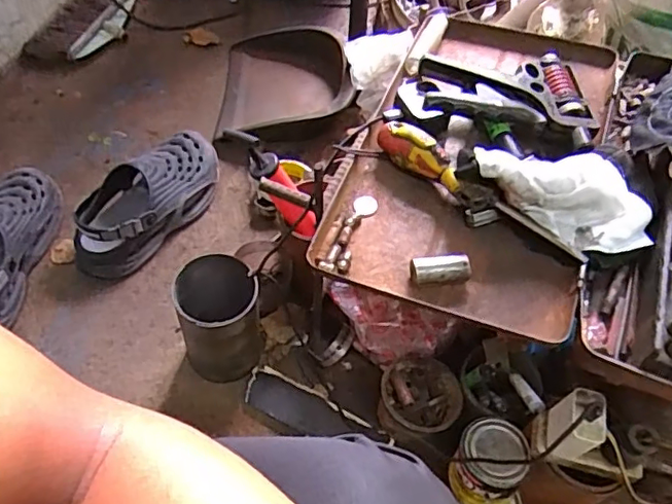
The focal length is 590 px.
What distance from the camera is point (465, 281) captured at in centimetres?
45.9

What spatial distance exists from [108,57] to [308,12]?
412 mm

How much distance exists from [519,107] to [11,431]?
458mm

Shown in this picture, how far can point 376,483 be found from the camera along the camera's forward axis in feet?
0.971

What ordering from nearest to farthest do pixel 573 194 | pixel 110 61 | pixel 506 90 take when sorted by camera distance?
pixel 573 194 → pixel 506 90 → pixel 110 61

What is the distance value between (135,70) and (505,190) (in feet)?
2.939

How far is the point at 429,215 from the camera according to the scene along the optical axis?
50.2cm

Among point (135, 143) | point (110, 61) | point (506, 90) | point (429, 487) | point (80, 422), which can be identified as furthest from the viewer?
point (110, 61)

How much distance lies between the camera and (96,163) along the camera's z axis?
0.992m

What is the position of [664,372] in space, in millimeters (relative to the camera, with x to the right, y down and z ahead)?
(223, 82, 400)

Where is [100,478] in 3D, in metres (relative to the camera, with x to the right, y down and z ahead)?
(-0.098, 0.094, 0.245)

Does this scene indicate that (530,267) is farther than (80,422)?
Yes

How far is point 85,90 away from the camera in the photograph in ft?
3.589

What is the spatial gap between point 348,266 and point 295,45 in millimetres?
785

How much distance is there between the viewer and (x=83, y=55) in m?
1.153

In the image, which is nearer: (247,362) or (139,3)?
(247,362)

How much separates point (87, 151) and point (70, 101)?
13.9 cm

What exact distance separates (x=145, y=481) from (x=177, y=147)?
2.459 feet

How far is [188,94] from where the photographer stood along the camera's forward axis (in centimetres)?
108.4

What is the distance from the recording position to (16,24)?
1.093 m

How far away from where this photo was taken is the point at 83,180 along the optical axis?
0.969 metres

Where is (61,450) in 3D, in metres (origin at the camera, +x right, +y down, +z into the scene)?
(-0.109, 0.078, 0.233)

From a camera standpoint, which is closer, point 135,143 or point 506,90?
point 506,90
